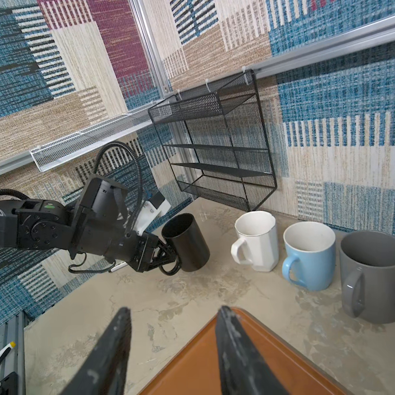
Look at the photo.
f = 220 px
Could you tell me how far to the left or right the black mug located at x=187, y=241 is from the fingers (cm)? Write numbers in words.
Right three centimetres.
Give the straight-line distance between the white mug located at x=255, y=246 and the tool tip. Answer in cm. Write numbers in words.
Forty-one centimetres.
What's the remaining forward stroke to the black mug located at x=187, y=241 (cm)? Write numbers in words.
Thirty-two centimetres.
